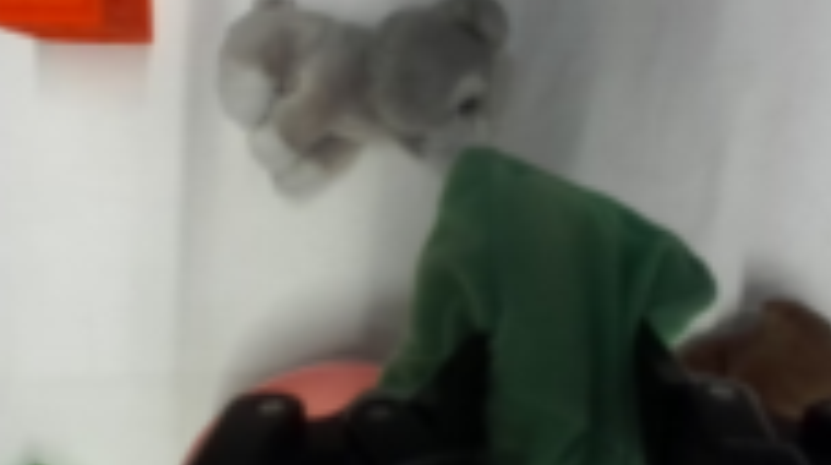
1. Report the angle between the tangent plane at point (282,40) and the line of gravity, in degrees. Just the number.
53
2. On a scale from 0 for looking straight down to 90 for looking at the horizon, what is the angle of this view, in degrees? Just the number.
7
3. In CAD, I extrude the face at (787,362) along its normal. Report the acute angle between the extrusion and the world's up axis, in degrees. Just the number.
22
